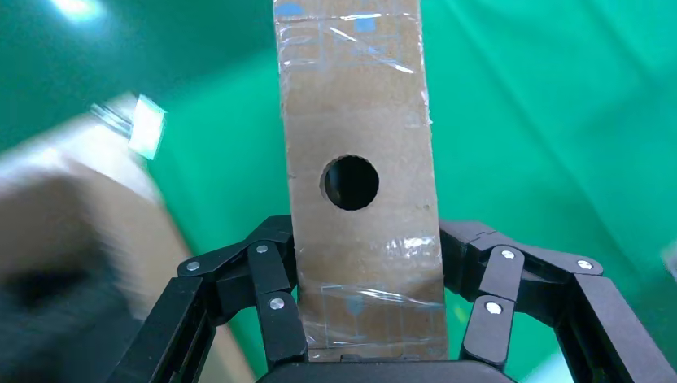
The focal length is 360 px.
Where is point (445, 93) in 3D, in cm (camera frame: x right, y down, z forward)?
(17.0, -15.5, 56.5)

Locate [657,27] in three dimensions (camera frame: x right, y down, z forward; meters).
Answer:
(0.598, -0.309, 0.667)

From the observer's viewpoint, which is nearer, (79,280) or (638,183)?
(79,280)

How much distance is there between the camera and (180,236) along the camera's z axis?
47.0cm

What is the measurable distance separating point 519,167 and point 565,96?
0.17m

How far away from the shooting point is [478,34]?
1.946ft

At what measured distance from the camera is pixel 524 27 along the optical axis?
24.16 inches

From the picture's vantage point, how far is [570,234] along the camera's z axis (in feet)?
1.83

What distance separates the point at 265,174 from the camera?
49.7 centimetres

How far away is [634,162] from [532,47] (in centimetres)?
26.8

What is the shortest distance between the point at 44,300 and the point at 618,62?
945 mm

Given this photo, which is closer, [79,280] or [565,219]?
[79,280]

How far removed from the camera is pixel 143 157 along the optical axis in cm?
47.4

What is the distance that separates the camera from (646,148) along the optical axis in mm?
624

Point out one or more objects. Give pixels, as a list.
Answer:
- box (357,183)

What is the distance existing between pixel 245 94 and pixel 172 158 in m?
0.13

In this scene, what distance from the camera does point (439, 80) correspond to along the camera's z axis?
1.861ft
